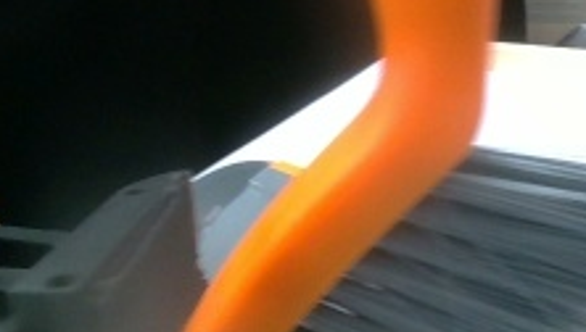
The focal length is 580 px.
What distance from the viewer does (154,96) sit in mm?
1120

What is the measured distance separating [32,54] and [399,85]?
3.457 ft

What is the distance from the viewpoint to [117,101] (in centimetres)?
109.1

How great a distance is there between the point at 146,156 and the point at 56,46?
0.248 metres

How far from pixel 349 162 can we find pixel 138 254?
0.032 meters

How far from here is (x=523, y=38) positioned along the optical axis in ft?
4.192

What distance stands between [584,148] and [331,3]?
3.086ft

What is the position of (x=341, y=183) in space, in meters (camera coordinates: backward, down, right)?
(-0.085, 0.003, 0.007)

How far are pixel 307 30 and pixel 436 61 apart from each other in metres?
1.170

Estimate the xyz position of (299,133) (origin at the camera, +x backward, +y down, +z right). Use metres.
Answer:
(-0.520, -0.030, 0.008)

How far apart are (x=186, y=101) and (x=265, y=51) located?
0.192m

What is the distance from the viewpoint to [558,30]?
5.813 ft

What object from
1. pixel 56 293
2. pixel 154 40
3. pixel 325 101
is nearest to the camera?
pixel 56 293

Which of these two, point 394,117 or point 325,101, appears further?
point 325,101

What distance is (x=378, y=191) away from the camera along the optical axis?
0.085 meters

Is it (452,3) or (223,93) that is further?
(223,93)

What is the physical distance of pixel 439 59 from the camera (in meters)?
0.078

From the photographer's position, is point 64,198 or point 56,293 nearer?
point 56,293

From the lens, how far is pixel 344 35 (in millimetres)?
1251

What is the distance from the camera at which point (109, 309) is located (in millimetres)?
73

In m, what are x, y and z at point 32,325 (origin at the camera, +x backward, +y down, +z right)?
(-0.069, 0.018, -0.029)

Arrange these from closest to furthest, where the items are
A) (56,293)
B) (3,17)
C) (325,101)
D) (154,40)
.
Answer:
(56,293), (325,101), (3,17), (154,40)

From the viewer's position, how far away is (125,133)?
1108 mm
